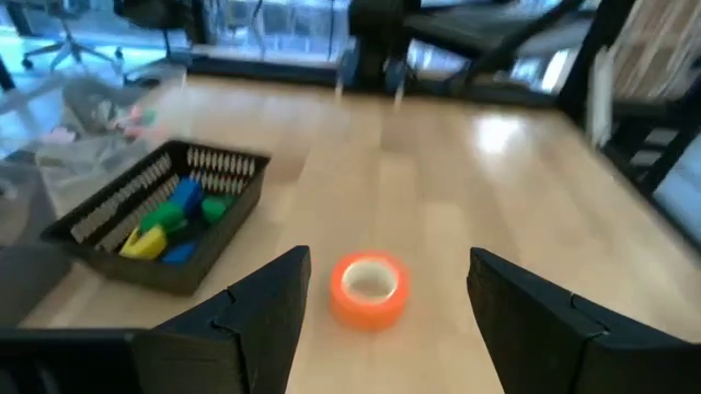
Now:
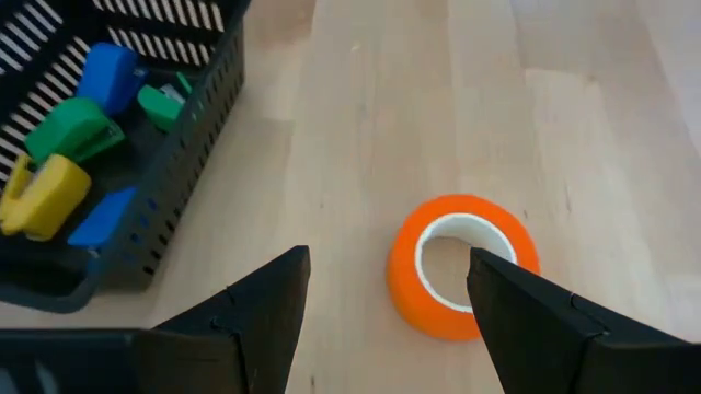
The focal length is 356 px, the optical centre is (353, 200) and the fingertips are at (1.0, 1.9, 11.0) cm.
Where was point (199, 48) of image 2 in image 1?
[238, 184]
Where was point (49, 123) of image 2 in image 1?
[153, 212]
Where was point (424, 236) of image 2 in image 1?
[348, 270]
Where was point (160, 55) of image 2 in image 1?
[214, 187]
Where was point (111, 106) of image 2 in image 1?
[185, 208]
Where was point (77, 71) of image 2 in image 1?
[171, 190]
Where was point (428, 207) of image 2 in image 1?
[352, 256]
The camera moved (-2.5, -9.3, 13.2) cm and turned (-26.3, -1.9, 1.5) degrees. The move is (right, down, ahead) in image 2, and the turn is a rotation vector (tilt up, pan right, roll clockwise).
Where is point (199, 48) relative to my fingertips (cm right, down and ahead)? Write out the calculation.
Same point in image 1: (238, 184)
Lens distortion: small
With the camera's turn undone = (238, 184) rotated by (26.3, 1.9, -1.5) degrees = (234, 8)
Disparity in y = 8 − 48 = -40 px
Pixels from centre = 8 − 200 = -192 px
Depth = (focal length × move down − pixels from centre × move ahead) ÷ disparity = (356 × (-9.3) − (-192) × 13.2) ÷ (-40) = (-3310.8 − (-2534.4)) ÷ (-40) = -776.4 ÷ (-40) = 19.4 cm
Right of the camera = (x − centre x) × depth ÷ focal length = (199 − 353) × 19.4 ÷ 356 = -8.4 cm
Down from the camera = (y − centre y) × depth ÷ focal length = (48 − 200) × 19.4 ÷ 356 = -8.3 cm
Offset = (right, down, depth) − fingertips = (-8.4, -8.3, 19.4) − (1.0, 1.9, 11.0) = (-9.4, -10.2, 8.4) cm
If I closed now, would that point be between the fingertips? no
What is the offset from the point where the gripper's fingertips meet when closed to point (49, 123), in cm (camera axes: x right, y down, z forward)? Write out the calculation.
Same point in image 1: (153, 212)
Lens distortion: small
With the camera's turn undone = (153, 212) rotated by (26.3, 1.9, -1.5) degrees = (149, 46)
Disparity in x = 149 − 49 = 100 px
Pixels from centre = 149 − 353 = -204 px
Depth = (focal length × move right − pixels from centre × move ahead) ÷ disparity = (356 × (-2.5) − (-204) × 13.2) ÷ 100 = (-890 − (-2692.8)) ÷ 100 = 1802.8 ÷ 100 = 18.0 cm
Right of the camera ≈ -15.6 cm
Down from the camera ≈ -4.0 cm
Offset = (right, down, depth) − fingertips = (-15.6, -4.0, 18.0) − (1.0, 1.9, 11.0) = (-16.6, -5.9, 7.0) cm
If I closed now, would that point be between the fingertips? no
